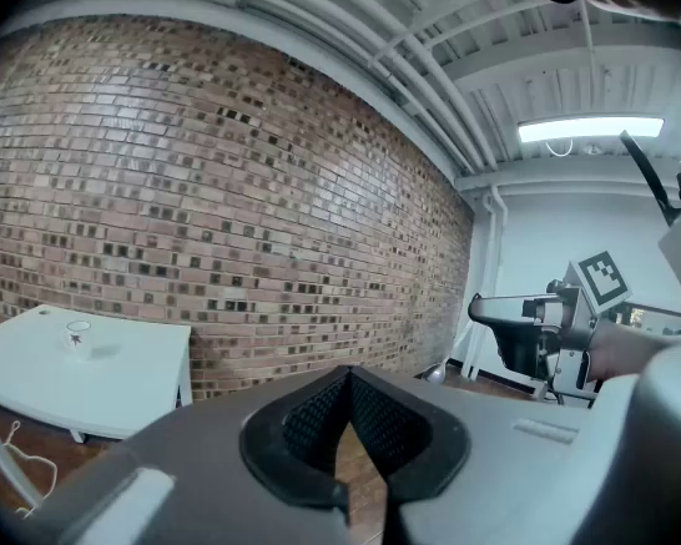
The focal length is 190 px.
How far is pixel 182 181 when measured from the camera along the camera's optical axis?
0.630 m

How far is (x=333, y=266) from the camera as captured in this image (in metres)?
1.114

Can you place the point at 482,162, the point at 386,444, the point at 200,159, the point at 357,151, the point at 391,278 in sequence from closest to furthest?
1. the point at 386,444
2. the point at 200,159
3. the point at 357,151
4. the point at 391,278
5. the point at 482,162

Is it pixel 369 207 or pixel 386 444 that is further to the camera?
pixel 369 207

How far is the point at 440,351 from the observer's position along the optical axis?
2201 millimetres

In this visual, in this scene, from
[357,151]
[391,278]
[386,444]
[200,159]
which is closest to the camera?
[386,444]

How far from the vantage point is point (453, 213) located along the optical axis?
1976 mm

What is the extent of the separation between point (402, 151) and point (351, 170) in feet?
2.040

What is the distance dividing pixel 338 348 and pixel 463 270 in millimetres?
2089

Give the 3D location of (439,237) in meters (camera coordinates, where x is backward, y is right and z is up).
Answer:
(-1.808, 1.029, 0.370)

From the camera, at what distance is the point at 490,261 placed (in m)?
2.015

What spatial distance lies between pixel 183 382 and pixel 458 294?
280.3cm

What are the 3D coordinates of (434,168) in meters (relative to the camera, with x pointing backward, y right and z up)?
(-1.675, 0.956, 1.070)

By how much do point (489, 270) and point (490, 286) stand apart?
0.208 meters

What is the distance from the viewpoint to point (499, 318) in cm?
16.9

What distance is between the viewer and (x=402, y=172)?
1383 millimetres

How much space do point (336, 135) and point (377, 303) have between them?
46.10 inches

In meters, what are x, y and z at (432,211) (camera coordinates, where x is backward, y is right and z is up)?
(-1.687, 0.891, 0.604)

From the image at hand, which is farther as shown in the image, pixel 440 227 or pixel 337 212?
pixel 440 227

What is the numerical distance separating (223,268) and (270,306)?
291mm

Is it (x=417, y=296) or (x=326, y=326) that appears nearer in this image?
(x=326, y=326)

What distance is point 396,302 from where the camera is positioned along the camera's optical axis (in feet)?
4.890

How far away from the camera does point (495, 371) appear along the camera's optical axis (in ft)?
6.311
